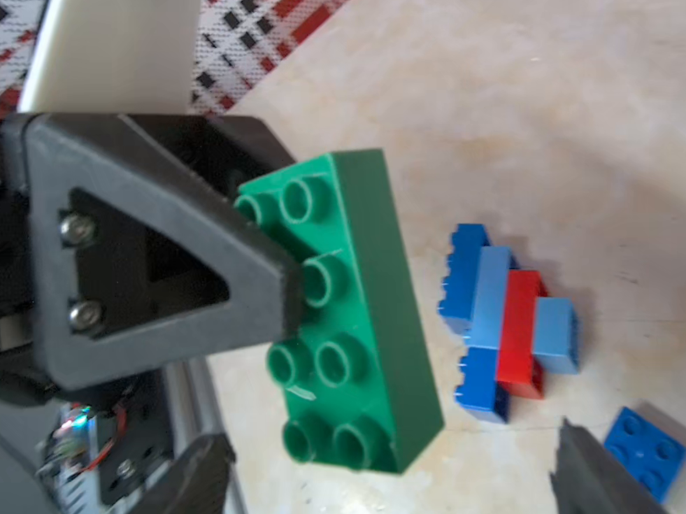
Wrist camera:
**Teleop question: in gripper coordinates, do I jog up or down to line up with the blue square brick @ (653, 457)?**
down

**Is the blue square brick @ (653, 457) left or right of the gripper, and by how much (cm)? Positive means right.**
12.9

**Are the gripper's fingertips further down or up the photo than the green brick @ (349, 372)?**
down

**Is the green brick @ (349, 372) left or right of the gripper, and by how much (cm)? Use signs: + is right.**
-0.8

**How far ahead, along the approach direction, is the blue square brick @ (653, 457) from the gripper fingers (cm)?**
9.1

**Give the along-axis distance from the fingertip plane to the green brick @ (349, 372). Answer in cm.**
1.0

